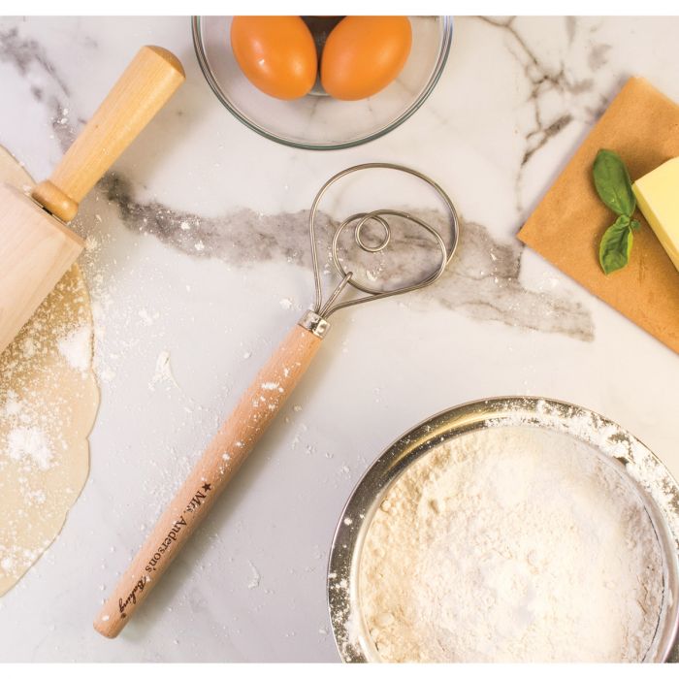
width of the stainless steel wire whisk head at [358, 225] in scene - 3.1 in
length of the stainless steel wire whisk head at [358, 225] - 4.4 in
the dough whisk at [269, 392] tip-to-tip length - 12.3 in
